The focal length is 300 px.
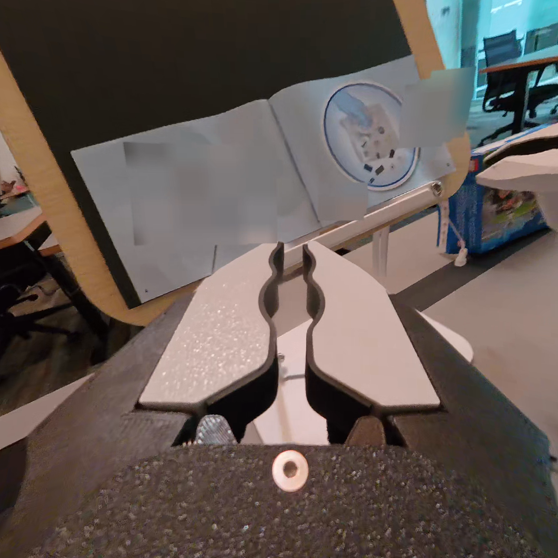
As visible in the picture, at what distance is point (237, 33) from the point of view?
0.678ft

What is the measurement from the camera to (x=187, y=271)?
20.3 cm

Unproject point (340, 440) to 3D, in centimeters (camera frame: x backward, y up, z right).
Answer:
(-26.0, -13.7, 5.4)

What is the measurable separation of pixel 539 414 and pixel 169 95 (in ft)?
1.21

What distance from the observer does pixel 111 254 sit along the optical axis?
7.70 inches

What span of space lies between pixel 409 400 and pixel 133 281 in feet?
0.60

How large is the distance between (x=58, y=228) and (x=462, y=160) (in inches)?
12.76

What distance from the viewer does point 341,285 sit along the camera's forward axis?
97 millimetres

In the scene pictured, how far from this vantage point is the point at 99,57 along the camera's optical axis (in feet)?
0.62

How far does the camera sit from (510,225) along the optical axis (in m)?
0.40

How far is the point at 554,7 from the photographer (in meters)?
3.85

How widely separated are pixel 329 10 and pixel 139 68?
0.15 meters

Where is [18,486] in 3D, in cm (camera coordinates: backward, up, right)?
(-32.1, -20.3, -25.6)

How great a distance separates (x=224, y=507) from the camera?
1.85 inches

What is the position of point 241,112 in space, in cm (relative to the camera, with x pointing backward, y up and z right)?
(-20.8, 12.0, -2.6)

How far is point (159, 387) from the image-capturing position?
6.8cm

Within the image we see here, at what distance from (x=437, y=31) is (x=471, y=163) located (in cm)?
619.8

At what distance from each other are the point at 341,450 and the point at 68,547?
4.1cm
